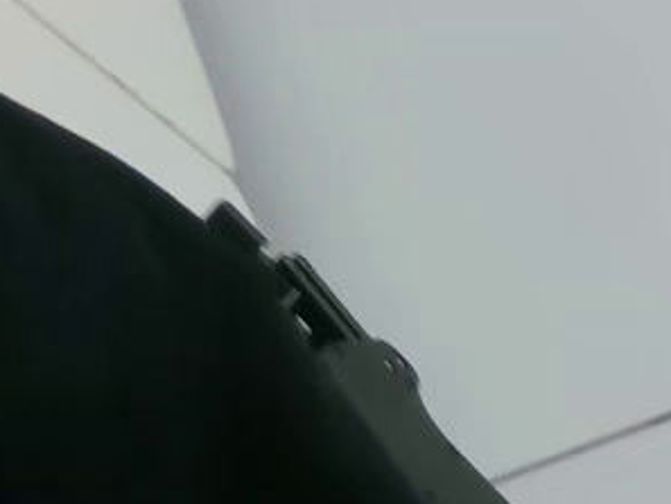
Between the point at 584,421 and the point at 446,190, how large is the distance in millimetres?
146

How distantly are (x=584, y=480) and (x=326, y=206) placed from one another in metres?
0.207

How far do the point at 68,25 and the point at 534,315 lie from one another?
30.2 cm

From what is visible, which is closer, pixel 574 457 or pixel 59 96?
pixel 59 96

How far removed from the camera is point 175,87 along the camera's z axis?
2.322 feet

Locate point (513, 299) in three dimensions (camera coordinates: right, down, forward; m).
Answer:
(0.096, 0.026, 0.744)

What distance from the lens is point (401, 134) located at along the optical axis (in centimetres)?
77.7

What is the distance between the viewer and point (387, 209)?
2.533ft

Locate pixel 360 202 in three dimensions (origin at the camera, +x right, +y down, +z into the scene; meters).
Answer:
(0.014, -0.028, 0.777)

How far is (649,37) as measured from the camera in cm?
74.5

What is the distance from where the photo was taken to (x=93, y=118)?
0.553 m

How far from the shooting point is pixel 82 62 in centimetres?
57.2

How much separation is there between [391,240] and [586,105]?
0.126 metres

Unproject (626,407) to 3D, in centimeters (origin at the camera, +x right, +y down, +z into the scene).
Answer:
(15.0, 8.1, 71.9)

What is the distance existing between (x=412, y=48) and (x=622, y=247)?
6.40 inches

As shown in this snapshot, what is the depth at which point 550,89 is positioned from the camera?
756mm

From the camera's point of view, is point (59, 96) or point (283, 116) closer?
point (59, 96)

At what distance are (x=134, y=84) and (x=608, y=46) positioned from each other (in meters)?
0.266

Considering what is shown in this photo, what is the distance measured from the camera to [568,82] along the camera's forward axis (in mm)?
754

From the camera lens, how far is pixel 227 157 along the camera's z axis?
76.0cm
